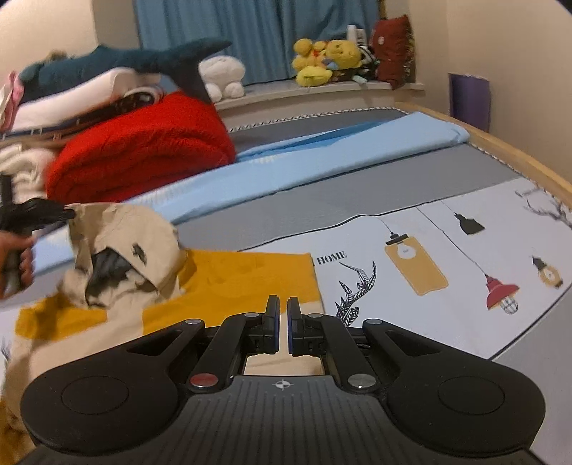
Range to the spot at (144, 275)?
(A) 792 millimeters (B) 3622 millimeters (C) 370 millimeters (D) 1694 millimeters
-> (C) 370 millimeters
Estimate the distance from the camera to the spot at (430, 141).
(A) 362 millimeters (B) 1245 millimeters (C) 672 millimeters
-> (C) 672 millimeters
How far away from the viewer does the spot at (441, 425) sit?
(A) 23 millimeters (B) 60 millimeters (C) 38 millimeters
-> (C) 38 millimeters
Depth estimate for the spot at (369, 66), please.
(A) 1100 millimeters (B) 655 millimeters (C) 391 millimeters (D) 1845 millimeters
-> (A) 1100 millimeters
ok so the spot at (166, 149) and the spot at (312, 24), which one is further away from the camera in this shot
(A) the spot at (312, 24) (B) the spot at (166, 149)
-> (A) the spot at (312, 24)
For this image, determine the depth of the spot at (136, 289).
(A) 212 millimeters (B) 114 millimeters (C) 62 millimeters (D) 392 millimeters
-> (D) 392 millimeters
